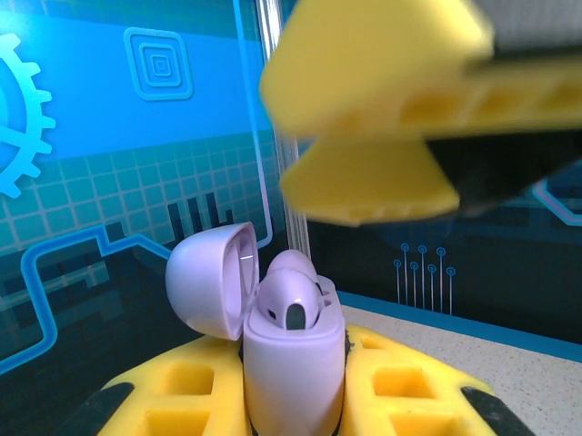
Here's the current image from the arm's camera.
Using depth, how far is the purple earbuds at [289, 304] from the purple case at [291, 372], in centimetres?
I'd say 1.1 centimetres.

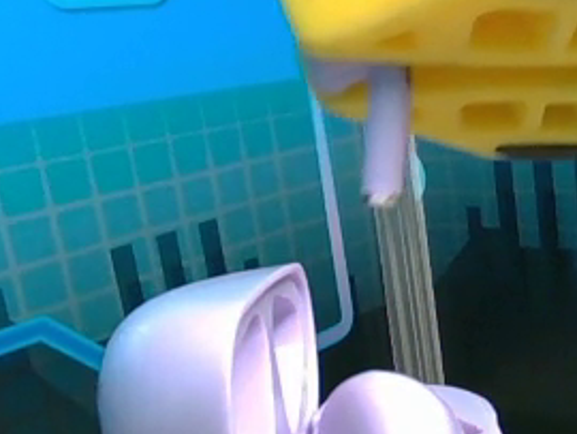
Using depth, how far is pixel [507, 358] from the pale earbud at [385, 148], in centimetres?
I'd say 76.5 centimetres.

